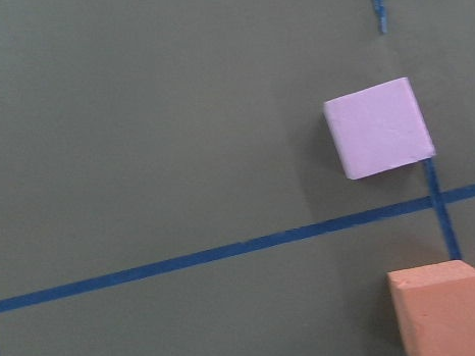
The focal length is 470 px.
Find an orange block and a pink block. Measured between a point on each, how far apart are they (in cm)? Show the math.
Orange block: pixel (442, 301), depth ~ 31.5 cm
Pink block: pixel (379, 131), depth ~ 33.9 cm
Offset across the image ~ 11.9 cm
Depth offset = 33.9 - 31.5 = 2.4 cm
Distance = sqrt(offset across the image**2 + depth offset**2) = sqrt(11.9**2 + 2.4**2) = 12.1 cm
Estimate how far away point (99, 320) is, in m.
0.395
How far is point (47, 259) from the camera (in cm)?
40.4
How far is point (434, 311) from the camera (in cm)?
31.5
